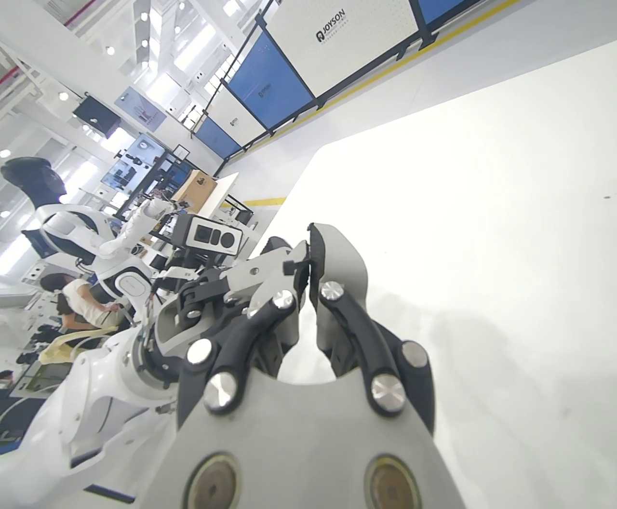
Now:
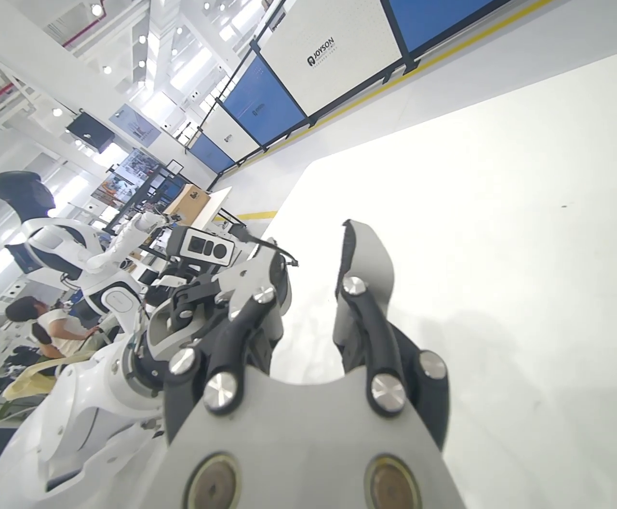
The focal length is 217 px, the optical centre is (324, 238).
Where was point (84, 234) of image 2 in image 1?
[95, 220]
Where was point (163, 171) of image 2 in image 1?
[170, 156]
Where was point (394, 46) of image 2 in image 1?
[410, 18]
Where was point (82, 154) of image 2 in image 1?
[90, 139]
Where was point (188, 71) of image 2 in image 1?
[191, 50]
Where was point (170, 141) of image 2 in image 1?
[176, 126]
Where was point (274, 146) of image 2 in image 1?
[281, 129]
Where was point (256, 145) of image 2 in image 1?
[262, 129]
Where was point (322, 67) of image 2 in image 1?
[331, 43]
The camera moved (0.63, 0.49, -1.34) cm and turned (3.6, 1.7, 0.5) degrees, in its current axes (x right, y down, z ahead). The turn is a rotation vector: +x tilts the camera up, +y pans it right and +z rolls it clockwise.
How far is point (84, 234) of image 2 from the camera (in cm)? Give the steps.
Match in image 1: (95, 220)
Lens distortion: small
Corrected for the turn = (95, 220) rotated by (-3.6, -1.7, -0.5) degrees = (82, 235)
Shift in x = 82 - 84 = -2 px, too small to triangulate
Depth by eye ~ 102.8 cm
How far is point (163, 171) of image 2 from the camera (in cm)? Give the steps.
Match in image 1: (170, 156)
Lens distortion: small
Corrected for the turn = (170, 156) rotated by (-3.6, -1.7, -0.5) degrees = (163, 171)
Shift in x = 163 - 163 = 0 px, too small to triangulate
Depth by eye ~ 410.9 cm
